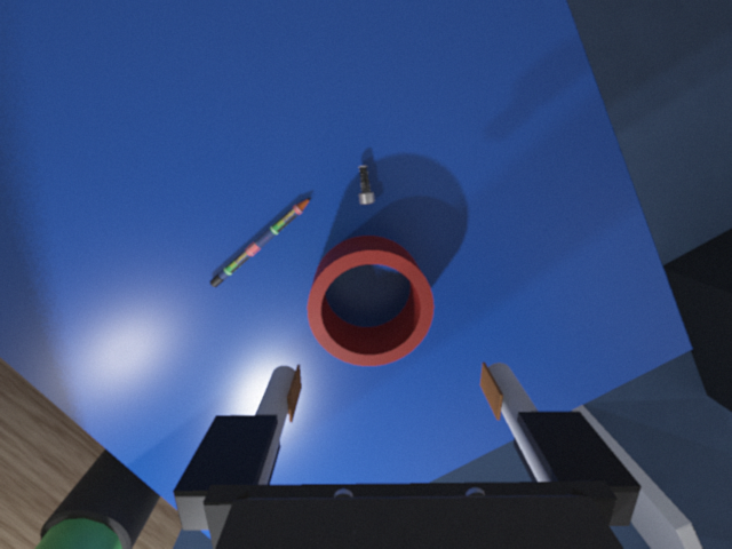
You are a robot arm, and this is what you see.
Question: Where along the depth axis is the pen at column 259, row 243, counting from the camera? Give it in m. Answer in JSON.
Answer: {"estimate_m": 0.293}

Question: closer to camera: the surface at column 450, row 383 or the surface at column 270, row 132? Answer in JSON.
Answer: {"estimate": "surface at column 270, row 132"}

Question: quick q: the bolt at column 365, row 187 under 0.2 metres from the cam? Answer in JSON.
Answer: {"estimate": false}

